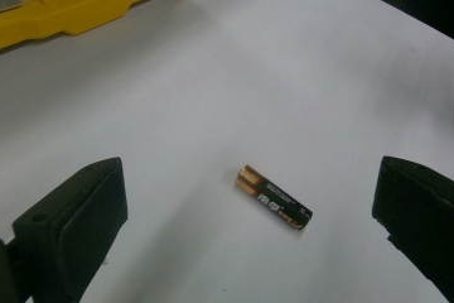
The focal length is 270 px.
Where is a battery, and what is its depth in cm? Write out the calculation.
Pixel: (257, 186)
Edges: (238, 172), (306, 222)
Apparent size = √((306 - 238)² + (222 - 172)²) = 84 px
True size ≈ 5.0 cm
Distance = focal length × true size / apparent size = 270 × 5.0 / 84 = 16.1 cm
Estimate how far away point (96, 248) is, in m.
0.073
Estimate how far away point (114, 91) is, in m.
0.194
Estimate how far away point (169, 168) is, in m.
0.172
